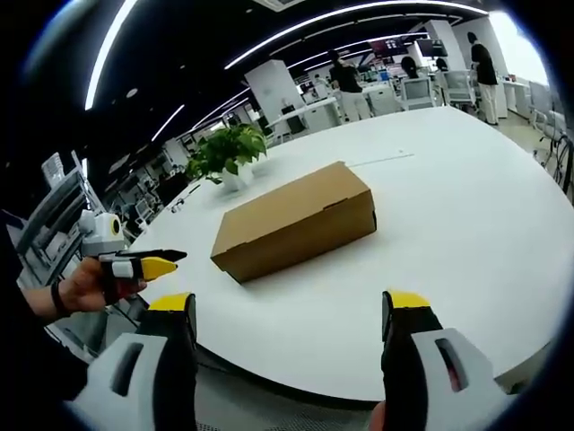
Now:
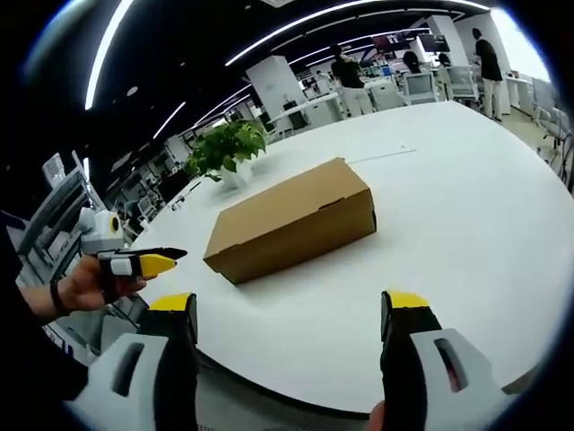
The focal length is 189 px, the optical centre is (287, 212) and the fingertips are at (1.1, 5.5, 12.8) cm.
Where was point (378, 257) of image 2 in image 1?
[374, 257]
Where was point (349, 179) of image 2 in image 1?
[350, 181]
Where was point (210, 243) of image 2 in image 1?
[216, 242]
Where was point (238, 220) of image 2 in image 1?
[243, 220]
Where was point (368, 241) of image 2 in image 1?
[367, 241]
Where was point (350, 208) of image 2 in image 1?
[351, 209]
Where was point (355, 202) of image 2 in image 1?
[356, 203]
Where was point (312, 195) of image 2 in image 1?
[316, 196]
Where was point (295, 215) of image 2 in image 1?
[300, 214]
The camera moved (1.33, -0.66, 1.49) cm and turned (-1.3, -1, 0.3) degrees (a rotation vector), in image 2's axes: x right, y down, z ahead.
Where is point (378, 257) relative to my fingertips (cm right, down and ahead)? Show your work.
Match in image 1: (374, 257)
Lens distortion: small
Corrected for the turn = (374, 257) rotated by (1.3, 1, -0.3) degrees = (378, 252)
Disparity in y = 252 − 257 = -5 px, too small to triangulate
Depth by eye ≈ 25.8 cm
Right of the camera ≈ 13.6 cm
Down from the camera ≈ 6.8 cm
From the fingertips = (right, down, depth) − fingertips = (13.6, 6.8, 25.8) − (1.1, 5.5, 12.8) = (12.5, 1.3, 13.0) cm
Between the fingers? no
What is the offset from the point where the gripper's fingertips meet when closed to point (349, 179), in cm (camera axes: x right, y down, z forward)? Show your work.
Match in image 1: (350, 181)
Lens distortion: small
Corrected for the turn = (350, 181) rotated by (1.3, 1, -0.3) degrees = (354, 176)
Disparity in x = 354 − 349 = 5 px, too small to triangulate
Depth by eye ≈ 29.0 cm
Right of the camera ≈ 9.9 cm
Down from the camera ≈ -5.3 cm
From the fingertips = (right, down, depth) − fingertips = (9.9, -5.3, 29.0) − (1.1, 5.5, 12.8) = (8.8, -10.8, 16.2) cm
Between the fingers? no
